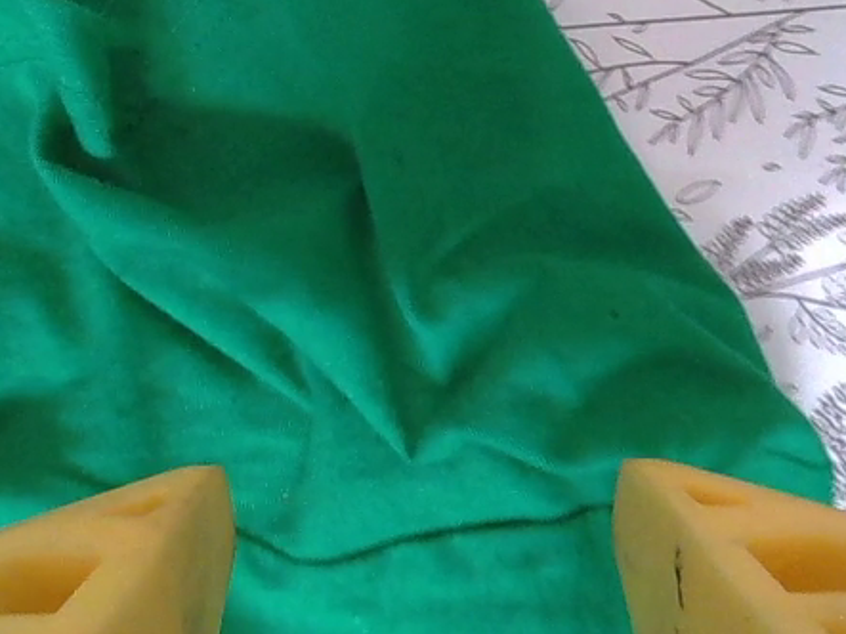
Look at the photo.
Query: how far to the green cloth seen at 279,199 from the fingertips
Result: 3.0in
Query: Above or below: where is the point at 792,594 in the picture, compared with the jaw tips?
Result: below
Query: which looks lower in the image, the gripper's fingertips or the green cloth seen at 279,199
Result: the gripper's fingertips
